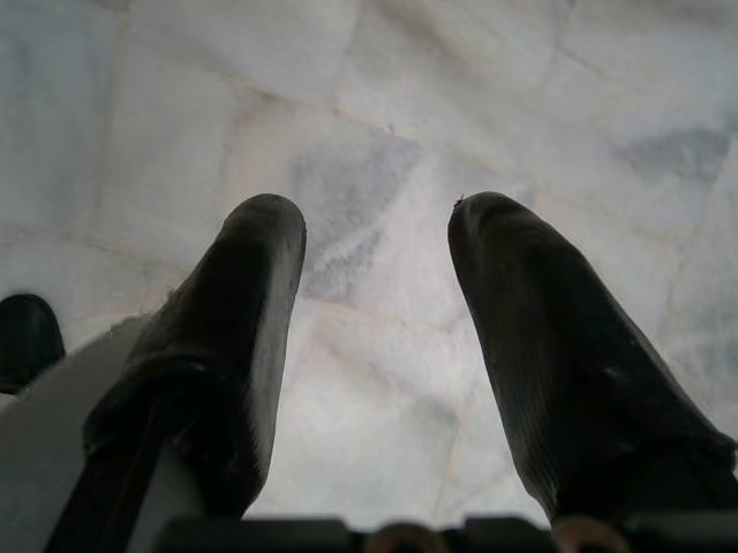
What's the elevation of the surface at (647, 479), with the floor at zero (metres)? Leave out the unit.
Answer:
0.588
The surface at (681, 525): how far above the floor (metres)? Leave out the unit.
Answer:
0.598
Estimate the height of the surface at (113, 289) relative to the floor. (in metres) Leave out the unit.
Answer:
0.000
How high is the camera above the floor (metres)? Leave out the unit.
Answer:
0.647
